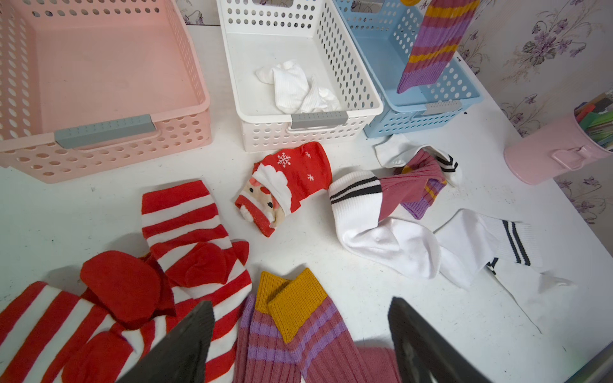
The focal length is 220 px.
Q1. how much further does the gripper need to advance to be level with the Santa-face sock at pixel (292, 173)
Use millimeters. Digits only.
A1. 232

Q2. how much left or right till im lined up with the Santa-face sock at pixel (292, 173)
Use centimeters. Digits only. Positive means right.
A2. -1.5

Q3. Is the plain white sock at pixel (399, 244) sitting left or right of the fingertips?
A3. right

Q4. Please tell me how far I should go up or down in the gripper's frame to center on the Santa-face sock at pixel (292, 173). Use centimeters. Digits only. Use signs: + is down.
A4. 3.7

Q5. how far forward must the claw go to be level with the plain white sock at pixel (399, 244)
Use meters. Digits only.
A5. 0.166

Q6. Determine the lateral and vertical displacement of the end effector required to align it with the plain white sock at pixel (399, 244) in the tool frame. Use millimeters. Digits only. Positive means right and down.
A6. 131, 106

